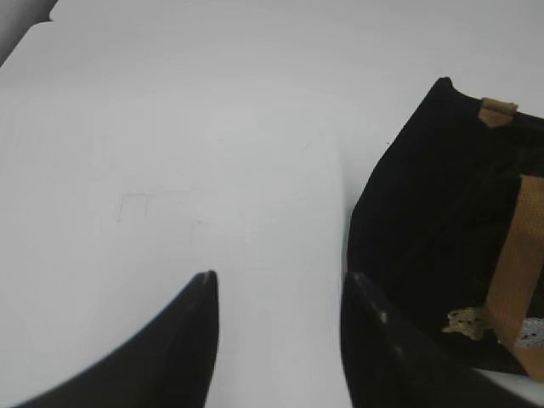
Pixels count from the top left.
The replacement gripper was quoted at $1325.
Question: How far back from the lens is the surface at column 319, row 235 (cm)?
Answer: 45.4 centimetres

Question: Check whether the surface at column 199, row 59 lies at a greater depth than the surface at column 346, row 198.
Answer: yes

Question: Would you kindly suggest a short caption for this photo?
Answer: Dark item with tan strips beside a gripper

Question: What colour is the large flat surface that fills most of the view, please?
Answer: White

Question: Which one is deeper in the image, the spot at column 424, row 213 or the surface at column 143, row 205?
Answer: the surface at column 143, row 205

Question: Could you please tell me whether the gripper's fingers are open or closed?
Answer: Open, with nothing between them

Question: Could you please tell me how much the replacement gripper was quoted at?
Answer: The replacement gripper was quoted at $1325.

